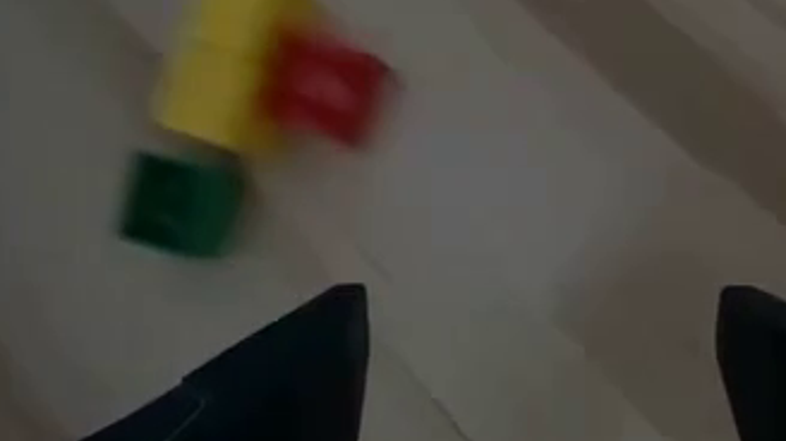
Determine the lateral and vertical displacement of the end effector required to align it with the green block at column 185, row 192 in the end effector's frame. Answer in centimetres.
left: 11.0 cm, down: 4.1 cm
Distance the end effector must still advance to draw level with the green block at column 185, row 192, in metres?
about 0.151 m
